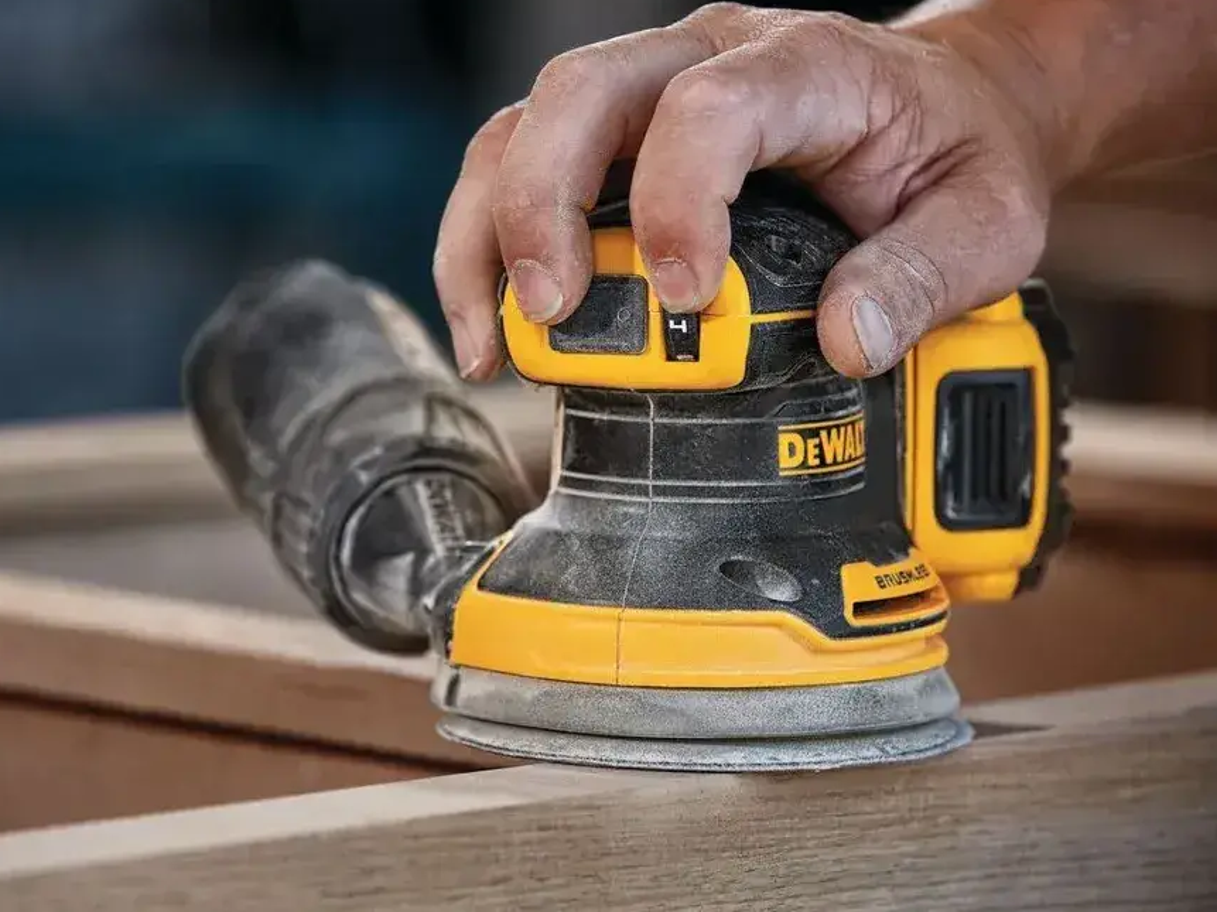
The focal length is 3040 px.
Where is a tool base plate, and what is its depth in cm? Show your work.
Position in the image: (710, 750)
Edges: (437, 728), (961, 745)
Span in pixels = sqrt((961 - 437)**2 + (745 - 728)**2) = 524 px
Physical span ~ 12.5 cm
Distance from the camera = focal length * physical span / span in pixels = 3040 * 12.5 / 524 = 72.5 cm
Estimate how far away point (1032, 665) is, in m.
1.08
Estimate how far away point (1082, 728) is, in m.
0.76
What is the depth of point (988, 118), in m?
0.78
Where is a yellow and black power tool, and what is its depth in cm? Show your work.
Position in the image: (656, 497)
Edges: (215, 461), (1062, 533)
Span in pixels = sqrt((1062 - 215)**2 + (533 - 461)**2) = 850 px
Physical span ~ 20.7 cm
Distance from the camera = focal length * physical span / span in pixels = 3040 * 20.7 / 850 = 74.0 cm
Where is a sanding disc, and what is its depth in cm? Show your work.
Position in the image: (701, 723)
Edges: (445, 718), (971, 727)
Span in pixels = sqrt((971 - 445)**2 + (727 - 718)**2) = 526 px
Physical span ~ 12.5 cm
Distance from the camera = focal length * physical span / span in pixels = 3040 * 12.5 / 526 = 72.2 cm
